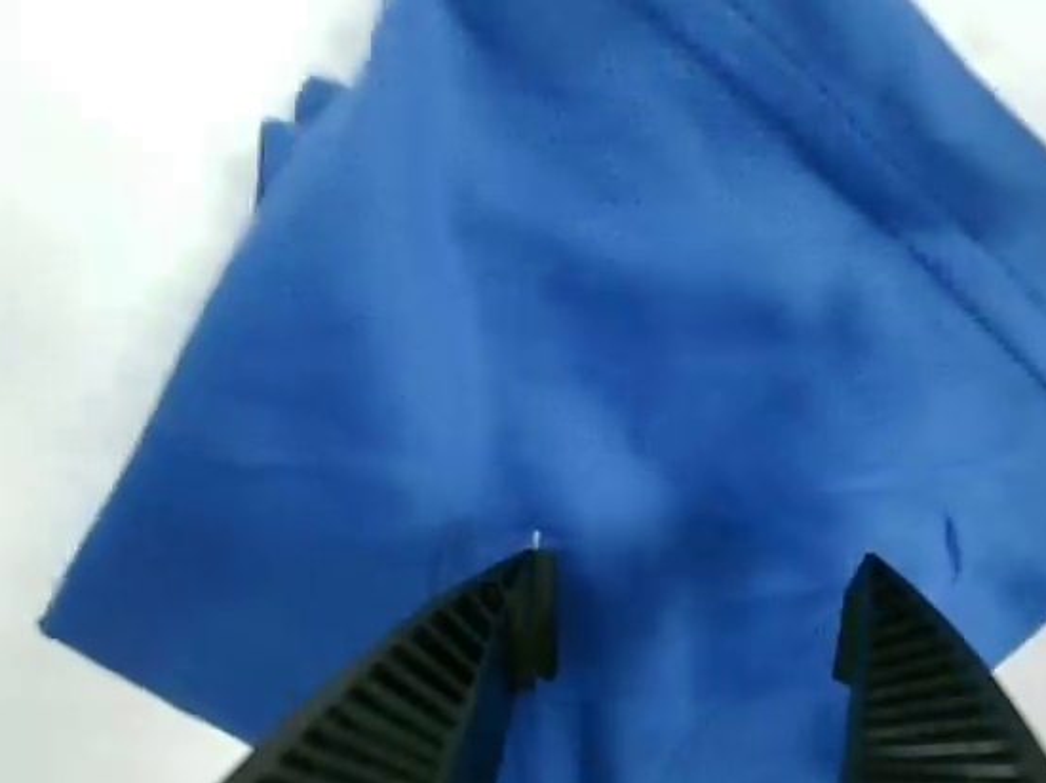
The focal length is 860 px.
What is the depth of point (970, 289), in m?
0.139
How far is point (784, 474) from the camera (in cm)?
14.8
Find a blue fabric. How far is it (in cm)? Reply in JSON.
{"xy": [710, 293], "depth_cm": 13.4}
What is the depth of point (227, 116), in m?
0.129
